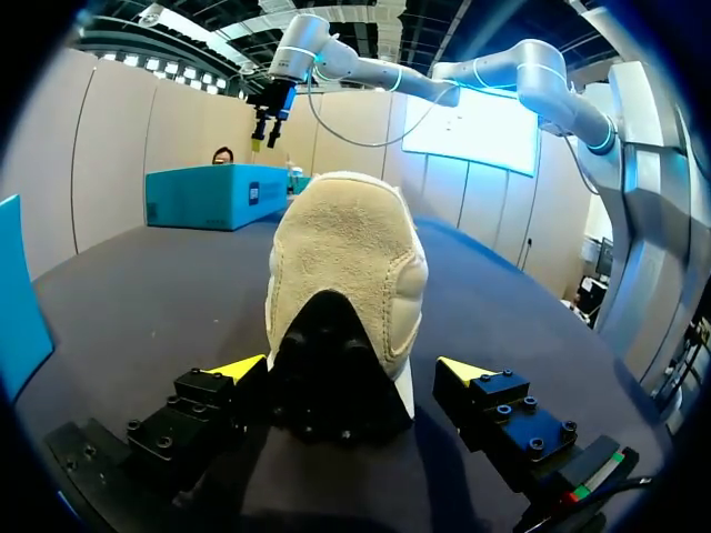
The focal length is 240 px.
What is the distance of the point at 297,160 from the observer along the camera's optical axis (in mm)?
2374

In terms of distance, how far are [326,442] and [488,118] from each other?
75.53 inches

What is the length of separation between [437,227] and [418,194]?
4.952ft

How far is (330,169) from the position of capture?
2.312 meters

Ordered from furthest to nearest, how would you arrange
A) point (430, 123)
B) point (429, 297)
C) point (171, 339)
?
point (430, 123)
point (429, 297)
point (171, 339)

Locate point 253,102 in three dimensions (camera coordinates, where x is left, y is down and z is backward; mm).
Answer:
(239, -408, -419)

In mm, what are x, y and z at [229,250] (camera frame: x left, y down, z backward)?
(197, -35, -337)

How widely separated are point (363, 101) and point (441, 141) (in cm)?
106.0

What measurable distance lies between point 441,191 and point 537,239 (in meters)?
1.167

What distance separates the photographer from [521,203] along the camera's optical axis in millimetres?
1855

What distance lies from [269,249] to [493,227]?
2.191m

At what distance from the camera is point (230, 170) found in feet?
1.269

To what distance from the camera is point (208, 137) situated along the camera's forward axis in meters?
1.886

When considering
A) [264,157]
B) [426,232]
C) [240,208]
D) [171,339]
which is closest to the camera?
[171,339]

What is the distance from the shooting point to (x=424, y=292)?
0.918 feet

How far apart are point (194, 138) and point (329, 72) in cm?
224.0

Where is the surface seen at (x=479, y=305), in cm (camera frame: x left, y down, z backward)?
(-15.8, 4.2, -26.3)

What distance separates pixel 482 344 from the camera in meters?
0.188

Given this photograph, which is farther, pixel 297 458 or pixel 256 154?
pixel 256 154

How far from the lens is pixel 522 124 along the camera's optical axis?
3.547 ft

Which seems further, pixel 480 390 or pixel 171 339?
pixel 171 339

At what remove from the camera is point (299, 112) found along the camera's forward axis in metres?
2.172

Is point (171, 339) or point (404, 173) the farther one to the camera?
point (404, 173)
